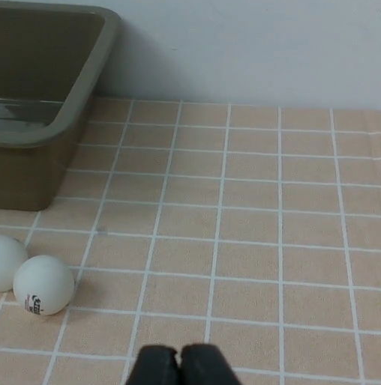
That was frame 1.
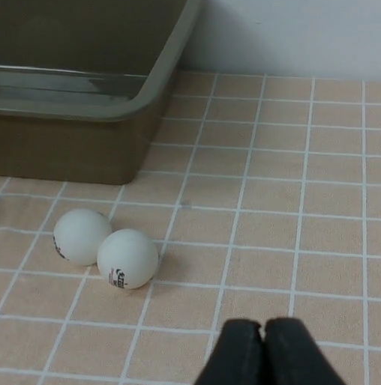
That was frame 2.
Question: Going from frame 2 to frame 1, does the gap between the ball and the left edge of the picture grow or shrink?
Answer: shrink

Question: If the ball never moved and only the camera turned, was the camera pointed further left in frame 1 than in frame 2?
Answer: no

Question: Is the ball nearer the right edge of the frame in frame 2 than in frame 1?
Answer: yes

